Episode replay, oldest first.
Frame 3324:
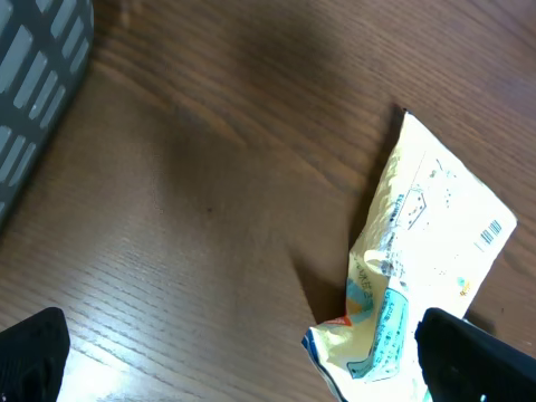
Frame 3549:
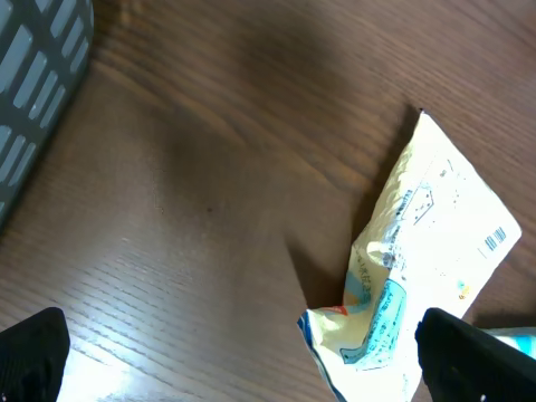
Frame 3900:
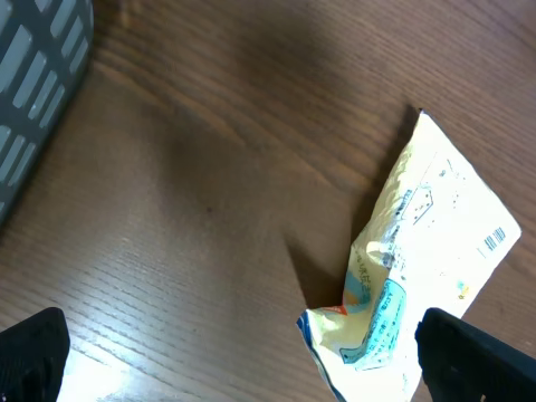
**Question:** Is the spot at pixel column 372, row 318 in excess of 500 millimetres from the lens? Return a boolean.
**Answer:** false

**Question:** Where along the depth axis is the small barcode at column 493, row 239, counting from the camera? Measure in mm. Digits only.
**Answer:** 279

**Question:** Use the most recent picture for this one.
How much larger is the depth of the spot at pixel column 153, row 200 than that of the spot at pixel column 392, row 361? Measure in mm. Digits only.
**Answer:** 36

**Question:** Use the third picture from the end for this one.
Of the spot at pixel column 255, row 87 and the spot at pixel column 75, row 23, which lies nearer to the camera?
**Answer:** spot at pixel column 75, row 23

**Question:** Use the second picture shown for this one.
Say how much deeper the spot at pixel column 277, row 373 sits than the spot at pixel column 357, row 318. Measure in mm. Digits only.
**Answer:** 47

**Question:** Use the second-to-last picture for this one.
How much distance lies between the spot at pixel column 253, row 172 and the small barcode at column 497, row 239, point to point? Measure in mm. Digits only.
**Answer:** 188

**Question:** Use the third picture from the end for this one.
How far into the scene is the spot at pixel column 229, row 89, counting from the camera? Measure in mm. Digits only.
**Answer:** 272

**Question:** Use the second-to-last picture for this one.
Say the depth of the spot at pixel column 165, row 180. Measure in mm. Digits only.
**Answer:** 256

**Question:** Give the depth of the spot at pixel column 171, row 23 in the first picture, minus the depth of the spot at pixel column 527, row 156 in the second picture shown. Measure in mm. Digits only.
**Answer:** -75

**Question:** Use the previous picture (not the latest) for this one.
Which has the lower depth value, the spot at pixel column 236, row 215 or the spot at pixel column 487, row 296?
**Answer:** spot at pixel column 236, row 215

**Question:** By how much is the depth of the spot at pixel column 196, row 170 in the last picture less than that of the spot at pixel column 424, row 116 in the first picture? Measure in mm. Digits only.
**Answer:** 52

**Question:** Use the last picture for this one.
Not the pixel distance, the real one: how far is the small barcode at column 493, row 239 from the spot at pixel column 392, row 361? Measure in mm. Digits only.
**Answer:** 129

